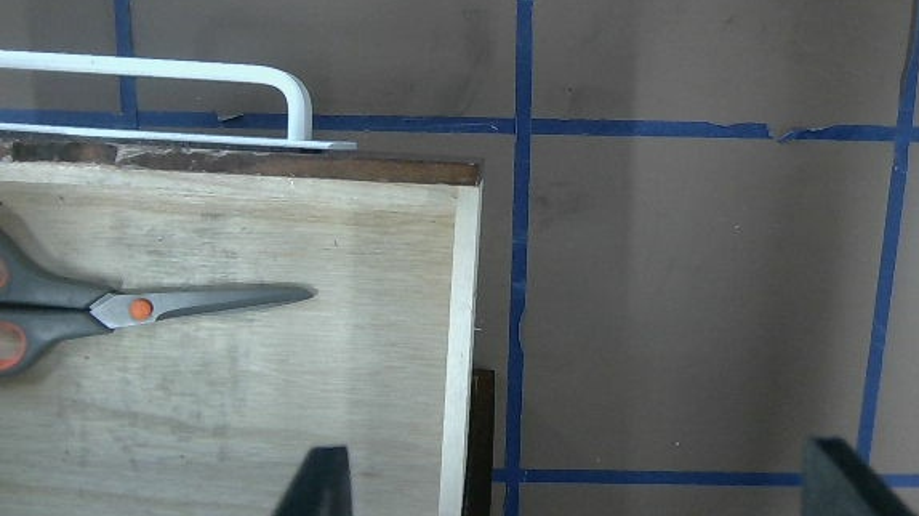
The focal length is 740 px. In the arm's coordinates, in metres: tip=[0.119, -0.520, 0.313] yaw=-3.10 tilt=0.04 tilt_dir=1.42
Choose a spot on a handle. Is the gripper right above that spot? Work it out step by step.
Handle: at (29, 332)
Going straight down, the gripper lands at: (539, 210)
Gap right in the image ~ -0.239 m
Gap up in the image ~ -0.030 m
Image right, in the arm's axes = (cos(yaw), sin(yaw)) = (cos(-3.10), sin(-3.10)) = (-0.999, -0.042)
Image up, in the arm's axes = (-sin(yaw), cos(yaw)) = (0.042, -0.999)
Move = gap right * image right + gap up * image up = -0.239 * (-0.999, -0.042) + (-0.030) * (0.042, -0.999) = (0.238, 0.040) m
New position = tip + move = (0.119, -0.520) + (0.238, 0.040) = (0.357, -0.480) m
Distance to move = sqrt(0.238**2 + 0.040**2) = 0.241 m
Lined up (within 0.02 m)? 0.241 >= 0.02, so no
